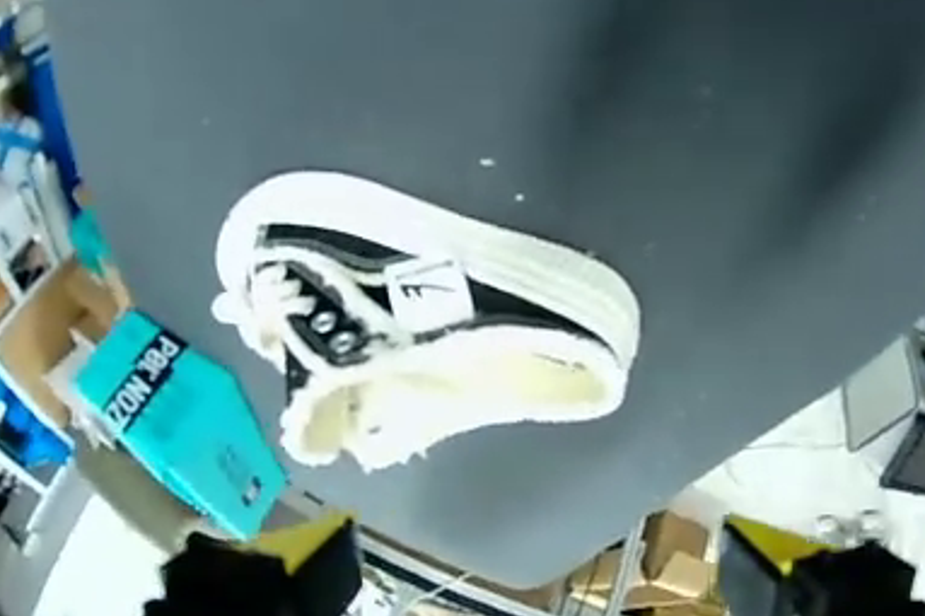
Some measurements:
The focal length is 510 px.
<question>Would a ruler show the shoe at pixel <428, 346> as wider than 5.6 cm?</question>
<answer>Yes</answer>
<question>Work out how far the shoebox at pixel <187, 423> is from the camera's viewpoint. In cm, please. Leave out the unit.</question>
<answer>48.9</answer>
